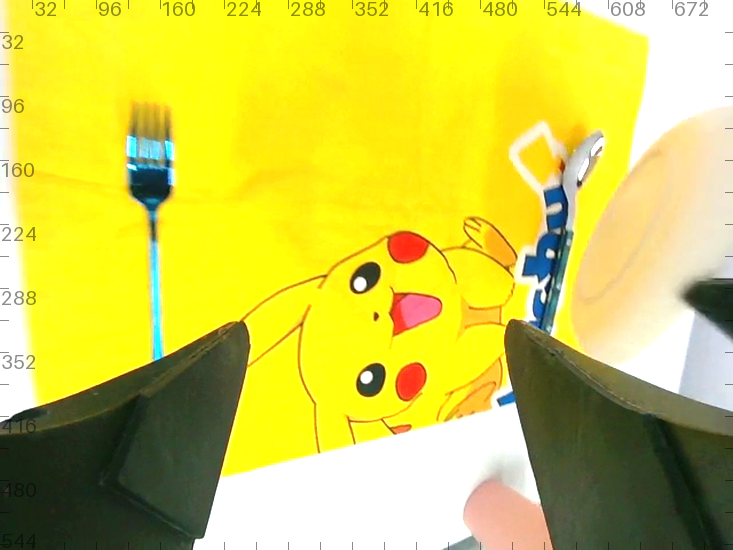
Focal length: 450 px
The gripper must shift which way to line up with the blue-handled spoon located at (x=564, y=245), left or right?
Right.

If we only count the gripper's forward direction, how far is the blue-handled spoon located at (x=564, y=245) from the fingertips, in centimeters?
24 centimetres.

